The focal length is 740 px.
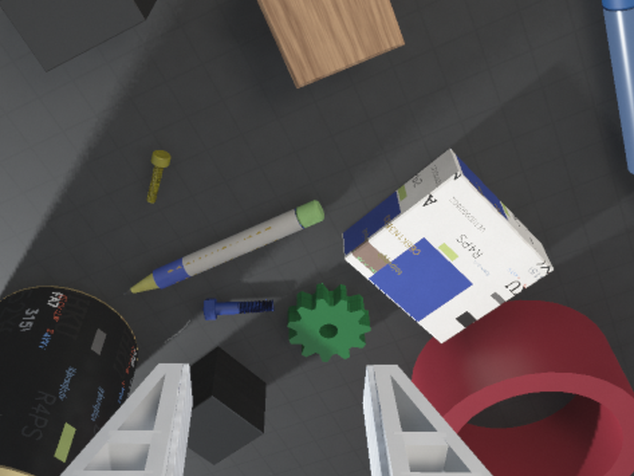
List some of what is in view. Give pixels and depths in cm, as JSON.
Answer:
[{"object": "pen", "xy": [232, 247], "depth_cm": 31.7}, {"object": "gear", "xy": [329, 322], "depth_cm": 33.7}, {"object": "bolt", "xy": [158, 164], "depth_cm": 29.5}, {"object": "box", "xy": [445, 248], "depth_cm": 30.5}, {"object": "block", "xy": [325, 4], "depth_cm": 23.2}]

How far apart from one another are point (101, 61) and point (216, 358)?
0.488ft

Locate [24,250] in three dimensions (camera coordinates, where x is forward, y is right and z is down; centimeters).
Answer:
(32.6, -13.2, 0.5)

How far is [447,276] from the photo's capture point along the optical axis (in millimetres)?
313

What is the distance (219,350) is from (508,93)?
0.582 feet

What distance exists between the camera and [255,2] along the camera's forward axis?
0.269 metres

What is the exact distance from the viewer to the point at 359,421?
390 millimetres

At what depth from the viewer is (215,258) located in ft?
1.047

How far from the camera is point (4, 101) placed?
287 millimetres

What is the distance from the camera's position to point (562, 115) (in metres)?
0.297

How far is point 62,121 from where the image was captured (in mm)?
292

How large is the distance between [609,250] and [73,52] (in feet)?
0.781

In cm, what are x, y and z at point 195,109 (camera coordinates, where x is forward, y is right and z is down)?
(29.1, -4.8, -5.1)

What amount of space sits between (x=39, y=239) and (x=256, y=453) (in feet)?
0.557

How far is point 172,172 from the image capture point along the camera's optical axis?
306 mm
